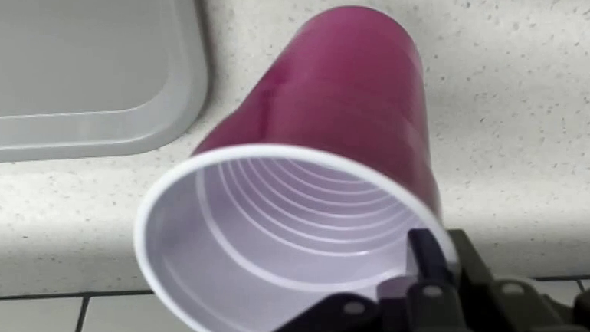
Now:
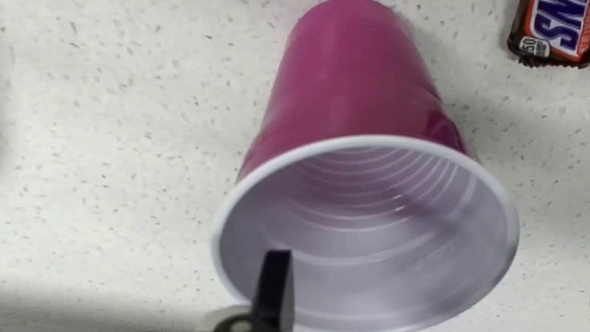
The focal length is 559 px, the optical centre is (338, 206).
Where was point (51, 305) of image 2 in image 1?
hidden
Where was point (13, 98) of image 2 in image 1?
[235, 28]
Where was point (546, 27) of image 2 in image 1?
out of view
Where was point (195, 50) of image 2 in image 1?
out of view
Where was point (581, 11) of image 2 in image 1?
out of view
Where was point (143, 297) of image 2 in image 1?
hidden
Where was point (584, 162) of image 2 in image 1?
out of view
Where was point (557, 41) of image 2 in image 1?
out of view
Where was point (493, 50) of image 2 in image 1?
out of view
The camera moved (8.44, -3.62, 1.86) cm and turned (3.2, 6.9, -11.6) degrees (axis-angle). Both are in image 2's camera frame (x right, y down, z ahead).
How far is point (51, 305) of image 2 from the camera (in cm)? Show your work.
Same point in image 1: hidden, so can't triangulate
Estimated depth ≈ 37.7 cm
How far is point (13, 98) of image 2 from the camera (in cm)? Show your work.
Same point in image 1: (235, 28)
Lens distortion: small
With the camera's turn undone = (235, 28) rotated by (-3.2, -6.9, 11.6) degrees = (202, 34)
Disparity in x = 202 - 13 = 189 px
Pixels from centre = 202 - 338 = -136 px
Depth = (focal length · move right - pixels from centre · move ahead) / disparity = (559 · 8.44 - (-136) · 1.86) / 189 = (4717.96 - (-252.96)) / 189 = 4970.92 / 189 = 26.3 cm
